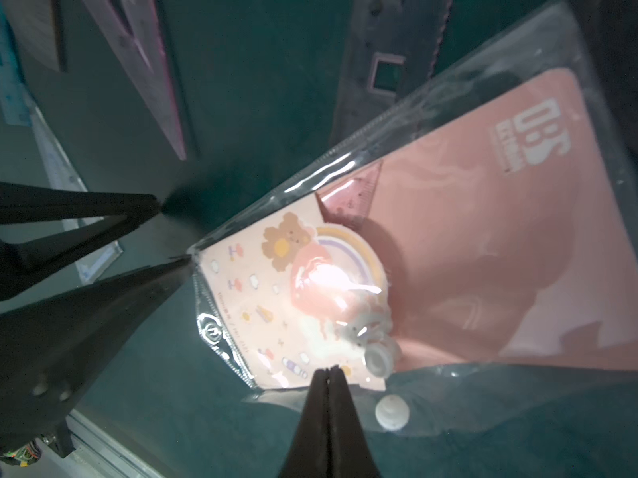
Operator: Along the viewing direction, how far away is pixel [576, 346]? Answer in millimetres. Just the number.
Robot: 90
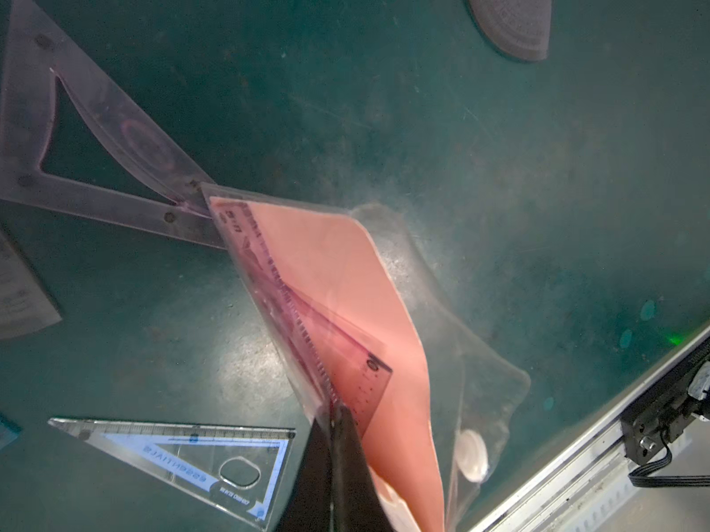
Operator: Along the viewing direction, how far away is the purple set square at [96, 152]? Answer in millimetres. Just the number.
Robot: 105
